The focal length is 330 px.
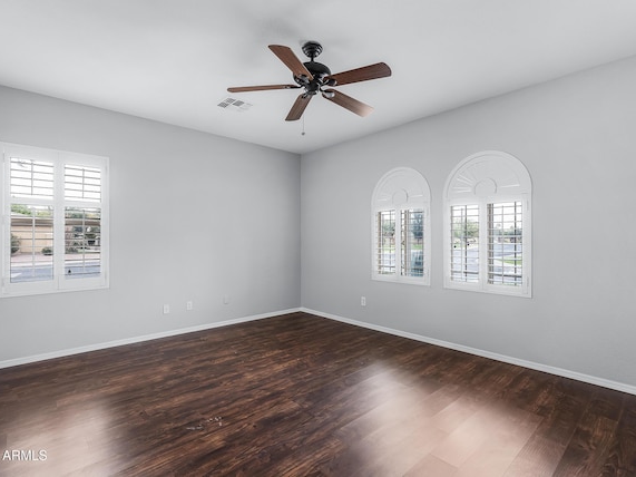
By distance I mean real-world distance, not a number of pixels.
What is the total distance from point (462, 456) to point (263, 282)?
4294mm

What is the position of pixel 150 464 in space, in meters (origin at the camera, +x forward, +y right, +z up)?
(2.05, -1.03, -1.40)

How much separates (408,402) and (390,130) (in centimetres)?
371

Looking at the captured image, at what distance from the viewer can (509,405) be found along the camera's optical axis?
108 inches

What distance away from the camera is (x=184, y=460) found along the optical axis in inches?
82.3

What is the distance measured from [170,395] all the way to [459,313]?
11.0 feet

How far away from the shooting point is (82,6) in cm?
240

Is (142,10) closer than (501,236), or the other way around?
(142,10)

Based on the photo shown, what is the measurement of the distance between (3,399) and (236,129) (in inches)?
158

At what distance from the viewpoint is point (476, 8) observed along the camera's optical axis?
7.76ft

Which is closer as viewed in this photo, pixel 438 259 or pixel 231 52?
pixel 231 52

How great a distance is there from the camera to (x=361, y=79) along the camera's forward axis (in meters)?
2.63

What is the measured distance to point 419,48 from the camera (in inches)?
113

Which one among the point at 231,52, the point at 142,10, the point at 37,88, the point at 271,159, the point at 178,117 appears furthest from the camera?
the point at 271,159

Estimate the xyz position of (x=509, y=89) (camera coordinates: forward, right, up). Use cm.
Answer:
(360, 213, 165)

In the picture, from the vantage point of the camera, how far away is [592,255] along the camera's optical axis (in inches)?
124

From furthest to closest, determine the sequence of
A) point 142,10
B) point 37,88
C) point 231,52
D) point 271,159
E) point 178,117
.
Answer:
1. point 271,159
2. point 178,117
3. point 37,88
4. point 231,52
5. point 142,10

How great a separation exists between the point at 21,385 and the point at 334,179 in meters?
4.76

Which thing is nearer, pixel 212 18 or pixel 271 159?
pixel 212 18

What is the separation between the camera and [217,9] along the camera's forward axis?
241 centimetres

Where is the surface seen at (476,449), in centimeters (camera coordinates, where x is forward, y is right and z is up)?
(218, 106, -141)

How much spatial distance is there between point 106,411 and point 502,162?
459cm

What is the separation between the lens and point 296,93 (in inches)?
149
